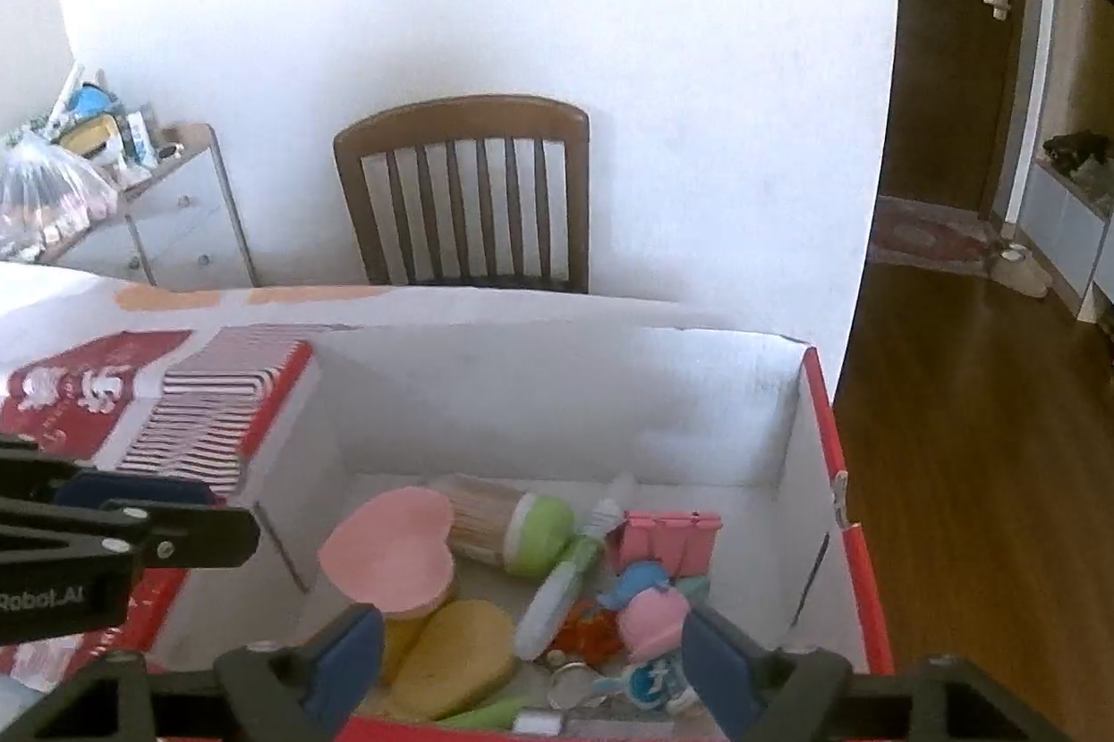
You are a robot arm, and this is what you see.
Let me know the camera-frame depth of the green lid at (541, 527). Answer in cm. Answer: It's about 32.8cm away.
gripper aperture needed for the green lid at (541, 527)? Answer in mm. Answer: That'd be about 29mm.
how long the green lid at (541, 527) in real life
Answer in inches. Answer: Roughly 1.7in.
